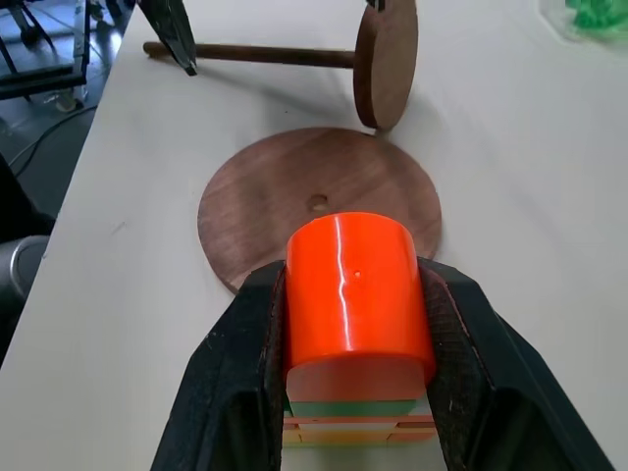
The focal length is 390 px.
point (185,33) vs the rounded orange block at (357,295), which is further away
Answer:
point (185,33)
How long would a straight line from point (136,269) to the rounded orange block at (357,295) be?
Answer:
0.173 m
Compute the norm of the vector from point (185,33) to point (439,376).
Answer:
0.145 m
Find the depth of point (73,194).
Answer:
0.253 m
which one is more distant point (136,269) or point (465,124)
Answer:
point (465,124)
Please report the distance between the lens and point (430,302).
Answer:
0.083 m
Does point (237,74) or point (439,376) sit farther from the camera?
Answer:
point (237,74)
